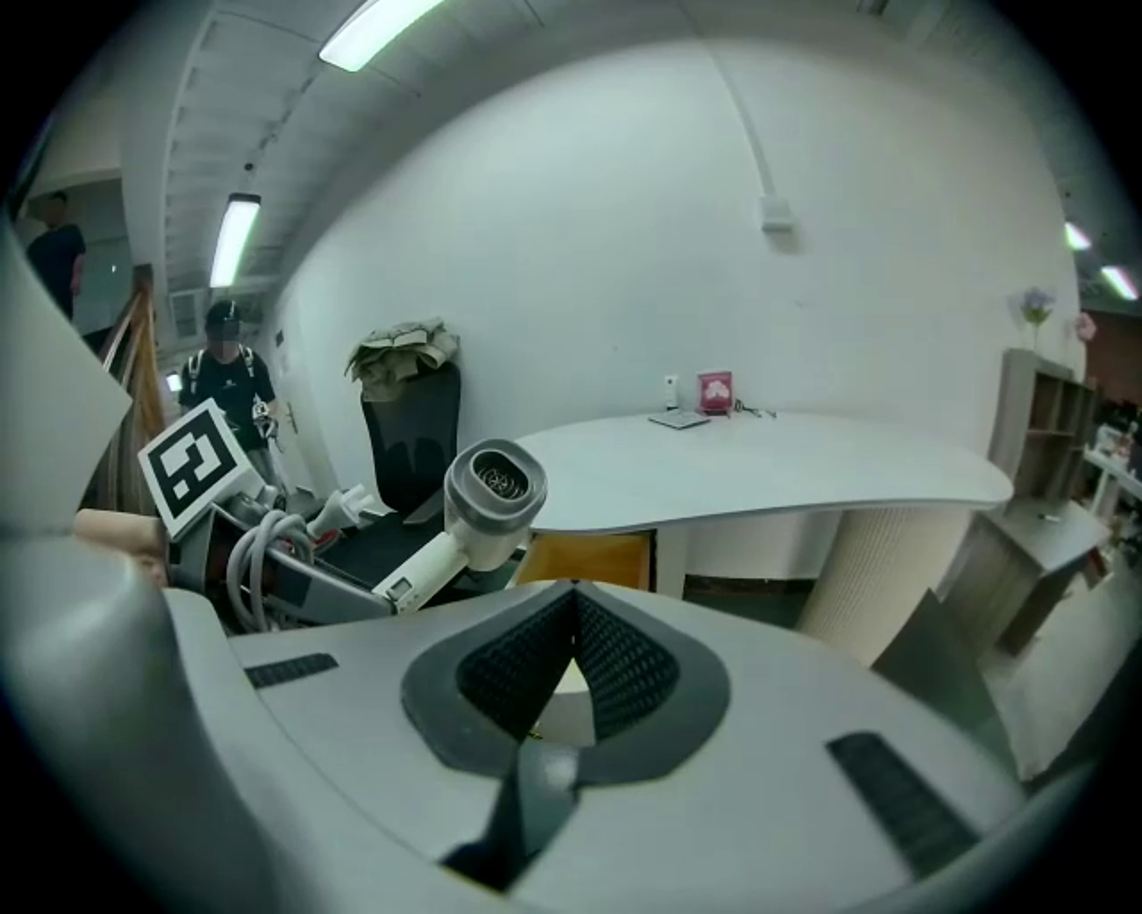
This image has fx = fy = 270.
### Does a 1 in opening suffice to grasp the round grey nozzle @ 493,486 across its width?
no

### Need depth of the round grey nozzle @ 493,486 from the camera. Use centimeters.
17.1

